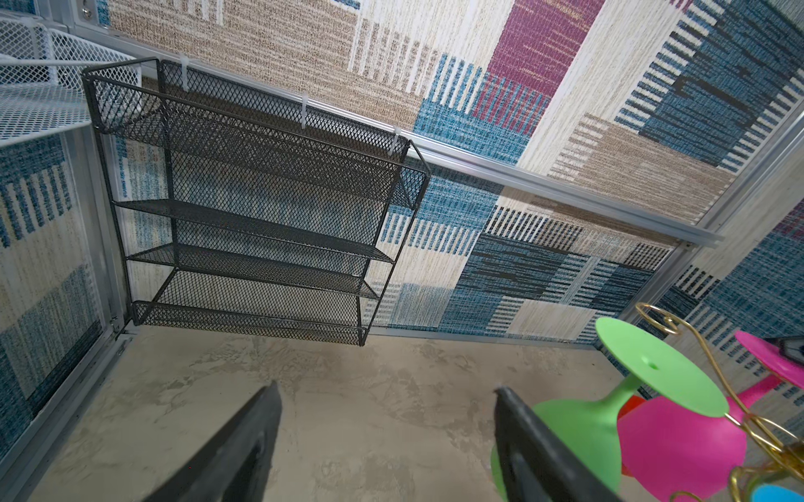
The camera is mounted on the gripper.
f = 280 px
Prompt: Left or right: which way must the jaws travel to line up with the rack at 241,180?
Response: Left

Prompt: 20 cm forward along the gripper axis — would that still leave it short of the rack at 241,180? Yes or no?
Response: Yes

